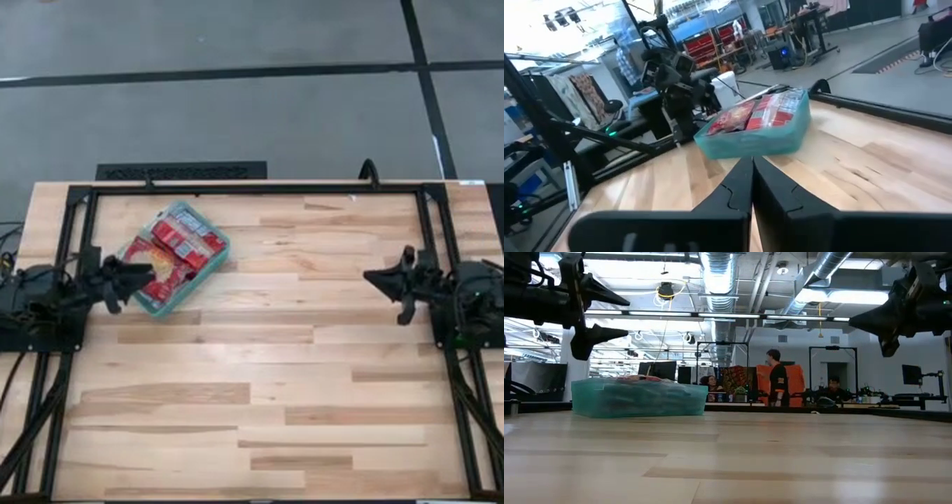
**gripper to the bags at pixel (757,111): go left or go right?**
right

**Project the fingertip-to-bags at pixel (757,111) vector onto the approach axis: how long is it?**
40 centimetres

